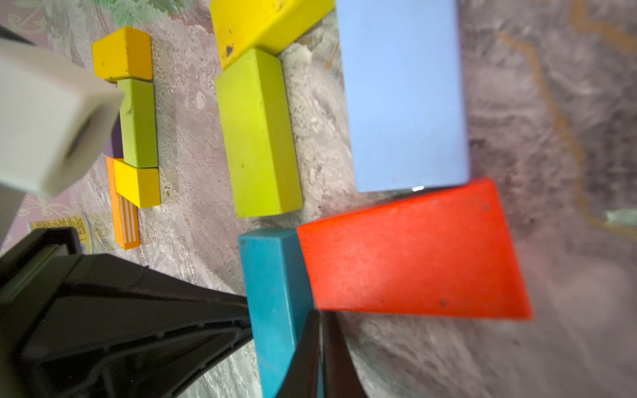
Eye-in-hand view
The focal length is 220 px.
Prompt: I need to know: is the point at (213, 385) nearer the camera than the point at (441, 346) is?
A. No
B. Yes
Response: A.

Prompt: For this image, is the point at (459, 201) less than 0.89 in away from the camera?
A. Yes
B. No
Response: B.

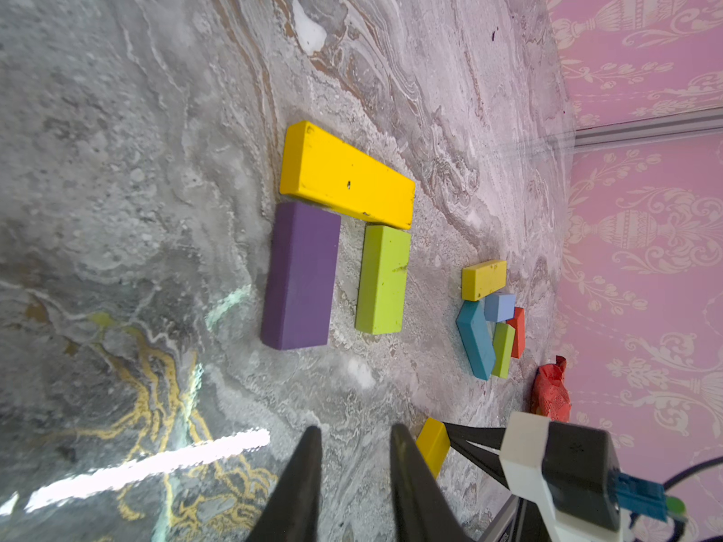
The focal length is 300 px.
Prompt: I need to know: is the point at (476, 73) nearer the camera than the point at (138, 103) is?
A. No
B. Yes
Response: A.

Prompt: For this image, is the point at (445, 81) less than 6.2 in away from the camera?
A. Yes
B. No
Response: B.

